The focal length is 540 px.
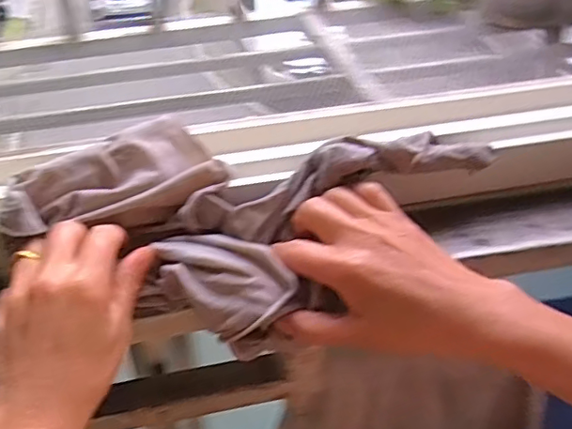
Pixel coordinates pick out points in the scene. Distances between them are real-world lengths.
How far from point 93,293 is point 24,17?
566 mm

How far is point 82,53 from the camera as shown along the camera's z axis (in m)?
0.70

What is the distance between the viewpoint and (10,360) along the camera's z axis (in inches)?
10.64

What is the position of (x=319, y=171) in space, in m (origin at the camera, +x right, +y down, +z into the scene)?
(0.021, -0.028, 0.349)

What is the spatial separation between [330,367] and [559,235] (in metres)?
0.19

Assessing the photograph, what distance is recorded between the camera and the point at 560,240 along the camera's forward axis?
392 millimetres

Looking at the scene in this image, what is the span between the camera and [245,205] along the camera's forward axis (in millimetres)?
345

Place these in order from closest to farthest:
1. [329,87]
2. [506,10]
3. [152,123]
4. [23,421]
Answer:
[23,421], [152,123], [329,87], [506,10]

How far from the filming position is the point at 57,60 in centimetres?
68.4

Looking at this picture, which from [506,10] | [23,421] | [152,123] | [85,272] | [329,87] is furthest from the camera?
[506,10]

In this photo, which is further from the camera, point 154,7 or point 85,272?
point 154,7

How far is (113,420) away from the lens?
1.363ft

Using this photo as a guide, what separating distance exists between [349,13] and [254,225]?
0.60 meters

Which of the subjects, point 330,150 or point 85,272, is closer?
point 85,272

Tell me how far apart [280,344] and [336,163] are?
11.6 centimetres

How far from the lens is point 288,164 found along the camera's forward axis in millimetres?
362

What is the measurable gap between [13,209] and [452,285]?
0.827 ft

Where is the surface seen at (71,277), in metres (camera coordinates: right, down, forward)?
(-0.115, 0.034, 0.281)

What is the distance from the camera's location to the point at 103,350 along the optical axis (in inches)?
11.01

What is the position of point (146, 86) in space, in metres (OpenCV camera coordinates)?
(-0.179, -0.164, 0.677)

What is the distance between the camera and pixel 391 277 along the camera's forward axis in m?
0.29

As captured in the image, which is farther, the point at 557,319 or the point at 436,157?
the point at 436,157

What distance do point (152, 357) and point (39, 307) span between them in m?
0.23
